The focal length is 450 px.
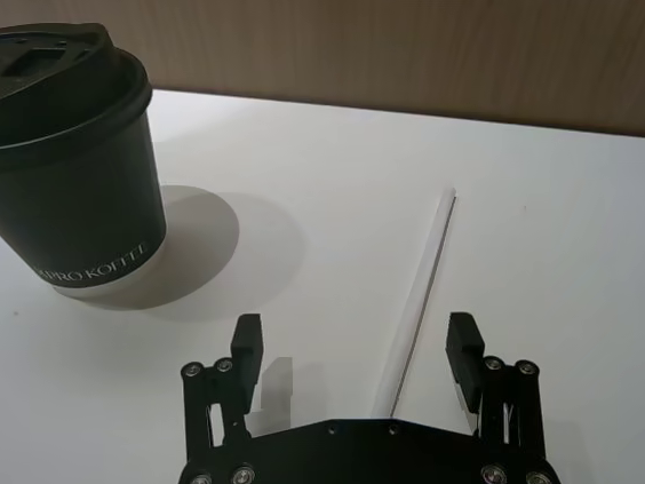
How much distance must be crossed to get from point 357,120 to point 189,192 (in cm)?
13.9

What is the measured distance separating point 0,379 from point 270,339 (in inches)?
4.51

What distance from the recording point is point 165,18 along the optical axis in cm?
33.5

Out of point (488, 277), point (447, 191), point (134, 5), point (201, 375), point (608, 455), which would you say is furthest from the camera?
point (134, 5)

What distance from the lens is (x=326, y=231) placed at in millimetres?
257

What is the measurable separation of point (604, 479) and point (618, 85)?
262 mm

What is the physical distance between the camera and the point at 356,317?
0.216m

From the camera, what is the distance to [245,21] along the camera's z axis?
0.324 meters

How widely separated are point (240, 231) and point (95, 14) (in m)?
0.231

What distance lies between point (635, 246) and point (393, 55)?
0.199 metres

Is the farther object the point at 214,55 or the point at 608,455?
the point at 214,55

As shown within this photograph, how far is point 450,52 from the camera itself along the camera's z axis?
12.27 inches

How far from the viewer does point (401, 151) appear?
31.2cm

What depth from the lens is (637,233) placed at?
0.260m

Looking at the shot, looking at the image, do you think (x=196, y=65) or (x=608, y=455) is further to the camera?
(x=196, y=65)

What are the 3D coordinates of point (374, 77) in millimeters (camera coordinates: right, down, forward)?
(39, -125, 337)

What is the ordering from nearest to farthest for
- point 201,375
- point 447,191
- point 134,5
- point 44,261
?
1. point 201,375
2. point 44,261
3. point 447,191
4. point 134,5

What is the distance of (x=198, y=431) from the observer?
0.132 meters

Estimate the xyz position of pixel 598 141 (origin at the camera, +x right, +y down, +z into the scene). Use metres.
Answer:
(0.204, -0.074, 0.325)

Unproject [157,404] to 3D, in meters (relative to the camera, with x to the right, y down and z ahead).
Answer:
(-0.068, 0.066, 0.185)

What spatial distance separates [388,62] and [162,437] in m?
0.279

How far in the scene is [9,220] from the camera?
17.4 cm

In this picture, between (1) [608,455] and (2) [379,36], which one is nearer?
(1) [608,455]
